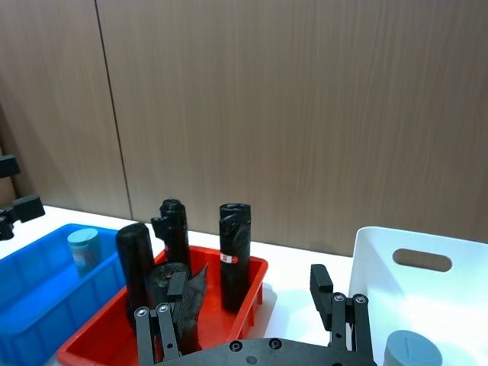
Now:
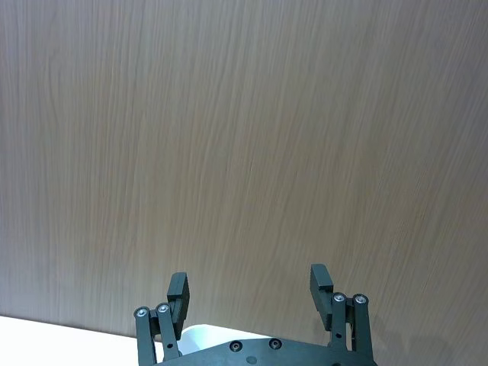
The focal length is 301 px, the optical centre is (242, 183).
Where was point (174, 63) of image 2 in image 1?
[337, 44]
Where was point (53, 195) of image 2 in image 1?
[257, 151]
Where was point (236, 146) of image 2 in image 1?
[389, 95]
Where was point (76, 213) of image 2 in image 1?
[272, 162]
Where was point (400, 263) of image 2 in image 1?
out of view
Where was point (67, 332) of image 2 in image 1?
[269, 246]
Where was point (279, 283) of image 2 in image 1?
[432, 200]
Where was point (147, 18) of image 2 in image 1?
[316, 17]
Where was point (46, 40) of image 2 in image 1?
[250, 49]
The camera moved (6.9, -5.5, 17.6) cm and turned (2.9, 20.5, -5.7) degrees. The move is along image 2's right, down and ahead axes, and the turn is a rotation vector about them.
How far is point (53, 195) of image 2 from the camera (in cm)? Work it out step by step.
Same point in image 1: (257, 151)
Lens distortion: small
With the camera's turn undone = (257, 151) rotated by (-2.9, -20.5, 5.7) degrees = (149, 162)
Parallax in x = 149 - 53 = 96 px
Pixels from centre = 149 - 242 = -93 px
Depth = (focal length * move right - pixels from centre * move ahead) / parallax = (301 * 6.9 - (-93) * 17.6) / 96 = (2076.9 - (-1636.8)) / 96 = 3713.7 / 96 = 38.7 cm
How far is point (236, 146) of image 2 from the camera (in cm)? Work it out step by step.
Same point in image 1: (389, 95)
Lens distortion: small
With the camera's turn undone = (389, 95) rotated by (-2.9, -20.5, 5.7) degrees = (277, 128)
Parallax in x = 277 - 236 = 41 px
Pixels from centre = 277 - 242 = 35 px
Depth = (focal length * move right - pixels from centre * move ahead) / parallax = (301 * 6.9 - 35 * 17.6) / 41 = (2076.9 - 616) / 41 = 1460.9 / 41 = 35.6 cm
